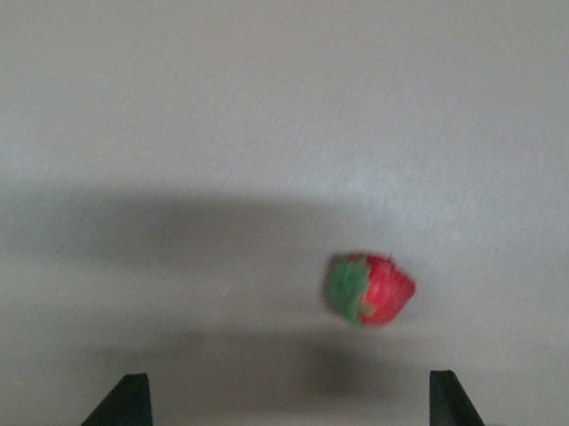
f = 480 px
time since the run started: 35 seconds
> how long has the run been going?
35 seconds
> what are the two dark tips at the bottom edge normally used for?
gripping and picking things up
> Seen from my wrist camera, is the berry at (369, 289) above or below my line, and how far?
up 0.027 meters
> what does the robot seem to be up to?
it looks like the gripper is hovering over the surface, maybe to pick up the strawberry.
> Give the horizontal offset in the image from the fingertips to the berry at (369, 289).
right 0.029 meters
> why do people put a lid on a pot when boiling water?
it keeps the heat in so the water boils faster.
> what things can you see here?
a red and green strawberry, a pale surface, two dark gripper tips
> From the fingertips, how far forward (along the gripper axis) is the berry at (369, 289)?
0.024 meters
